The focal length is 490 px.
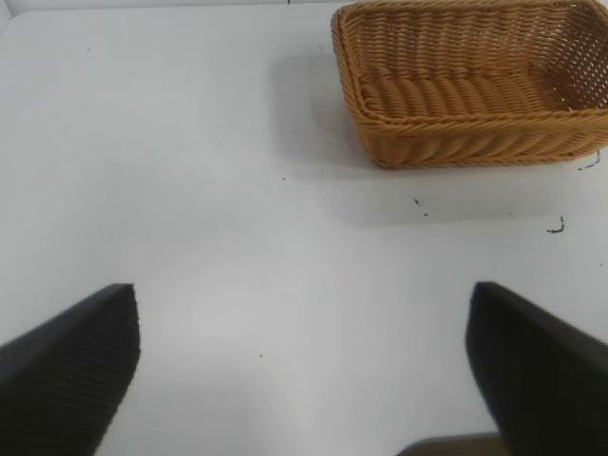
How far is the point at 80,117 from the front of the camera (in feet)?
1.713

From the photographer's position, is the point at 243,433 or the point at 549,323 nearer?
the point at 549,323

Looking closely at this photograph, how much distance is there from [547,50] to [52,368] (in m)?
0.597

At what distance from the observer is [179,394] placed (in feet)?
1.127

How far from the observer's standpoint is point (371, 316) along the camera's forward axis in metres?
0.386

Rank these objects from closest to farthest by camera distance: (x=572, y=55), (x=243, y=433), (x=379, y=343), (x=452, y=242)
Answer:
(x=243, y=433) < (x=379, y=343) < (x=452, y=242) < (x=572, y=55)

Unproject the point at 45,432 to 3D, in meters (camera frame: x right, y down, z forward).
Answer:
(-0.044, 0.037, 0.083)

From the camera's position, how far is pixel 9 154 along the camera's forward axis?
0.485 m

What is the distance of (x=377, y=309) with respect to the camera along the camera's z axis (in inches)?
15.34

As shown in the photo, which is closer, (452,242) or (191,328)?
(191,328)

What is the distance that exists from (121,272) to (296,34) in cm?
38.2

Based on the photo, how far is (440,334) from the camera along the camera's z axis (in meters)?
0.379

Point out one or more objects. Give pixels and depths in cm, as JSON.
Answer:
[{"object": "basket", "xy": [475, 138], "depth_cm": 42.2}]

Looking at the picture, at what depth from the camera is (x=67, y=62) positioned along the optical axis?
1.907 ft

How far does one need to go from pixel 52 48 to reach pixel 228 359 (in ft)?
1.516

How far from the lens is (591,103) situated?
1.657 feet

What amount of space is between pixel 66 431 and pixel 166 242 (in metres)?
0.343

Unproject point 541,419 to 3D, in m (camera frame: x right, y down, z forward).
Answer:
(0.043, 0.038, 0.092)
